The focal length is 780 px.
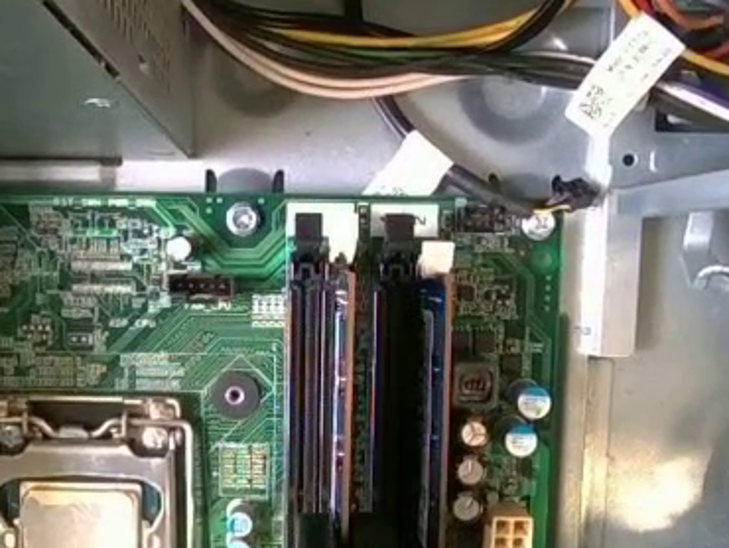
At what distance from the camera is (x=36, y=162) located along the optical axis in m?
0.19

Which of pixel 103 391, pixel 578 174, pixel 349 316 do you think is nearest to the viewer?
pixel 349 316

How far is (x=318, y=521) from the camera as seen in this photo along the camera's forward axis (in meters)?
0.15

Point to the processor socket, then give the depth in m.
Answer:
(81,543), 0.183 m

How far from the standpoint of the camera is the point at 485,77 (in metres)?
0.21

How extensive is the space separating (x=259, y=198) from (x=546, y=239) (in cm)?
7.2

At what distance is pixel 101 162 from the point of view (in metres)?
0.19

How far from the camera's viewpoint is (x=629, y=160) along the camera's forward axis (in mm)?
205

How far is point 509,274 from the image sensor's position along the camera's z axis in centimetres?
19.8

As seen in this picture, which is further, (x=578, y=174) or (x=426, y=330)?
(x=578, y=174)

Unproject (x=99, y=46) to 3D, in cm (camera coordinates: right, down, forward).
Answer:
(-3.3, -2.8, 9.5)

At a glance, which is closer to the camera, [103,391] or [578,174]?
[103,391]

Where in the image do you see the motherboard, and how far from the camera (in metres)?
(125, 306), 0.187 metres

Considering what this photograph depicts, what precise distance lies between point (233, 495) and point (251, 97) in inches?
3.97

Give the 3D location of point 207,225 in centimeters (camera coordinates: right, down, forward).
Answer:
(-3.9, -1.2, 18.9)

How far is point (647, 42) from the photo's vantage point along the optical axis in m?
0.17

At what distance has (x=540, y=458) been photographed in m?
0.20

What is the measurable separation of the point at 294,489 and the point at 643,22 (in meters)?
0.12

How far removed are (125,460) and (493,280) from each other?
10.1 cm

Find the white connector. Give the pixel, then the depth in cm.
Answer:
[509, 547], 18.8 cm
